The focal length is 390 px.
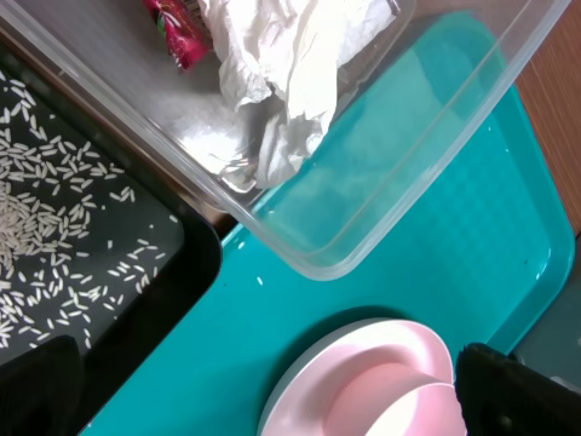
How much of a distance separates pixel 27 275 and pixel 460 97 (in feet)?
0.749

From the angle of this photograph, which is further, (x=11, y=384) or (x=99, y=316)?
(x=99, y=316)

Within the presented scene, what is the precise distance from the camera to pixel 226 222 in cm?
24.3

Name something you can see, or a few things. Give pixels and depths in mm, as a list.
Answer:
- wrapper (173, 28): 156 mm

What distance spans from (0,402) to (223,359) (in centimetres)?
20.8

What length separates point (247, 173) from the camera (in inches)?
9.13

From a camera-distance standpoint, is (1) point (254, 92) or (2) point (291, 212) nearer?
(1) point (254, 92)

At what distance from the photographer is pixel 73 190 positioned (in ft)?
0.653

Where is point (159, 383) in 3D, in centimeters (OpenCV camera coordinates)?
(-8.4, 10.6, 24.6)

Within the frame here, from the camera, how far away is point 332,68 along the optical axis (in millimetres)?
190

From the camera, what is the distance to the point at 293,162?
0.215 metres

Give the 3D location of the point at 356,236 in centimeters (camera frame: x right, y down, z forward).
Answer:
(2.6, 0.8, 15.9)

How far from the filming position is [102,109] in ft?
0.641

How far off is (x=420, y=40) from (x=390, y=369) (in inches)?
9.40

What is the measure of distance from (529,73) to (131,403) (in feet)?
1.288

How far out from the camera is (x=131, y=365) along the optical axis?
0.221m

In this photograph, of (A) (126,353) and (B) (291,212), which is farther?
(B) (291,212)

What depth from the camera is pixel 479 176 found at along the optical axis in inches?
13.11
